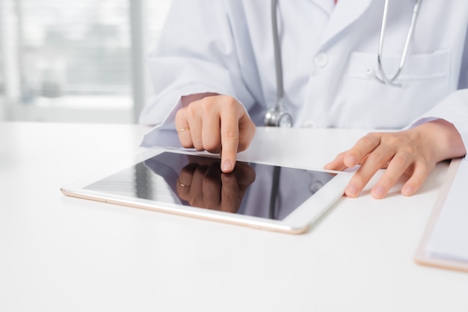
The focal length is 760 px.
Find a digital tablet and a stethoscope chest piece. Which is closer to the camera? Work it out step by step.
Digital tablet: at (220, 189), depth ≈ 70.9 cm
Stethoscope chest piece: at (278, 118), depth ≈ 103.4 cm
Compare the depths: 70.9 < 103.4
Closer: digital tablet
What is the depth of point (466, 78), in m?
1.07
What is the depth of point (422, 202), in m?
0.69
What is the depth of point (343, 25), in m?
0.99
